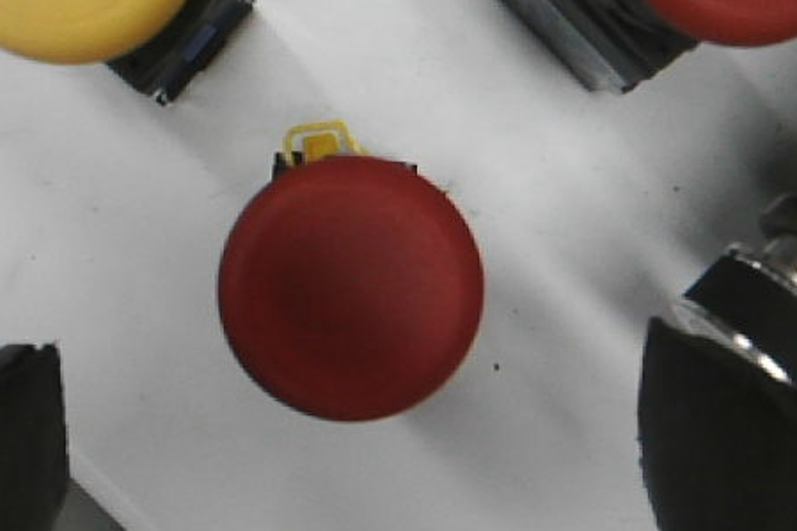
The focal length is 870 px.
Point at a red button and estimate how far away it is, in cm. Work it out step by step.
Location: (352, 276)
Endpoints: (350, 157), (350, 420)
Span in pixels = 420 - 157 = 263 px
Real span ≈ 3.7 cm
Depth = focal length · real span / span in pixels = 870 · 3.7 / 263 = 12.2 cm
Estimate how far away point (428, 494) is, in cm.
20.1
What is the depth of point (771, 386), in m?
0.085
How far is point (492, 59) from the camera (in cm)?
19.7
